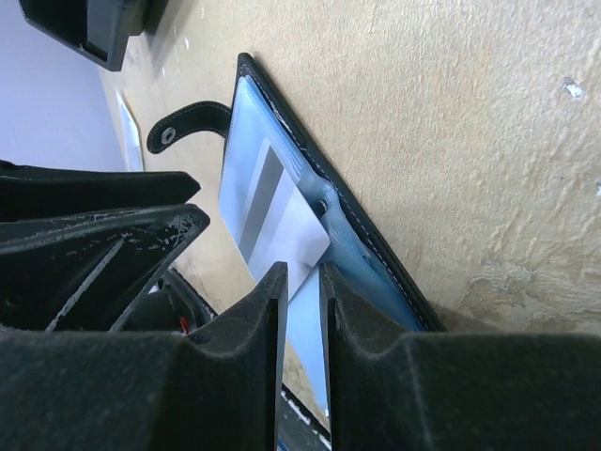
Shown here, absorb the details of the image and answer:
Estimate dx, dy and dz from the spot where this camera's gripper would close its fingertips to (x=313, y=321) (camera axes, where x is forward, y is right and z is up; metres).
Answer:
(0.020, 0.004, -0.026)

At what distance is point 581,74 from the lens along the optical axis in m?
0.07

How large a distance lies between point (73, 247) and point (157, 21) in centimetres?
20.2

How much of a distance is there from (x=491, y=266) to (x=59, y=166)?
736 millimetres

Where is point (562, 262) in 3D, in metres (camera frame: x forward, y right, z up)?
(0.079, 0.055, -0.007)

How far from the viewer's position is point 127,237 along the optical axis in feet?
0.50

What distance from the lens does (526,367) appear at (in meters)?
0.03

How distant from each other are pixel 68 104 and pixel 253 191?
24.39 inches

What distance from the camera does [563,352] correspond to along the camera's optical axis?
3.3 centimetres

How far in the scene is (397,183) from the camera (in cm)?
11.3

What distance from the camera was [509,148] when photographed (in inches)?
3.20

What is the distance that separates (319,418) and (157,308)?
1.029ft

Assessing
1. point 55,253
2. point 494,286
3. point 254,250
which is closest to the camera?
point 494,286

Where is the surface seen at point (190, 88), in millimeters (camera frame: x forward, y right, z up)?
(248, -79, 96)

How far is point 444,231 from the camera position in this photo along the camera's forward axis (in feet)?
0.34

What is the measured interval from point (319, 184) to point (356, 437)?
89mm

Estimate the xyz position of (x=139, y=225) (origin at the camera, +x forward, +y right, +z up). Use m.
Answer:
(0.154, -0.070, 0.002)

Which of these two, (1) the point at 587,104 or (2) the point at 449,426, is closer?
(2) the point at 449,426

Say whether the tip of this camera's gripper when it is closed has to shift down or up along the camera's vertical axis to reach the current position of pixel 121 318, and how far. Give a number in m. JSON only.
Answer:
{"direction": "down", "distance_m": 0.024}

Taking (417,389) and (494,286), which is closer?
(417,389)

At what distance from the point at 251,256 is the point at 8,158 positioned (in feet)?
2.04

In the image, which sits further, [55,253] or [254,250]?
[254,250]

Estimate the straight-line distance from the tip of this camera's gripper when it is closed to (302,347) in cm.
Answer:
5.9

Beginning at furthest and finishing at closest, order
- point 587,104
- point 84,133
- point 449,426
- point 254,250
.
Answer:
point 84,133, point 254,250, point 587,104, point 449,426

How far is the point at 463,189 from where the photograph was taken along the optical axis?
9.4 cm

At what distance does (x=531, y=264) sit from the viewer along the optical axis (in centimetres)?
8.5

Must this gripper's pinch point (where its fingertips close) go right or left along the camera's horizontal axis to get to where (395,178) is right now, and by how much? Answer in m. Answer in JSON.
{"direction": "right", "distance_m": 0.028}
